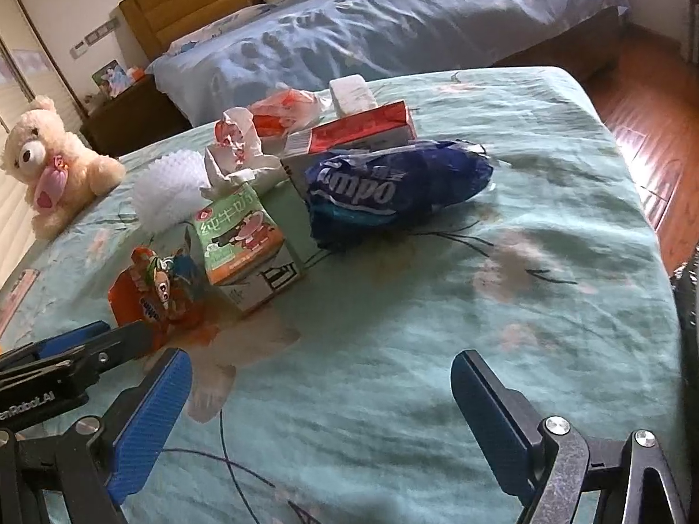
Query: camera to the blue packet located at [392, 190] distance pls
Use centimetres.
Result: 17.3 cm.
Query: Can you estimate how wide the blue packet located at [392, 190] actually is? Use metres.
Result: 0.042 m.
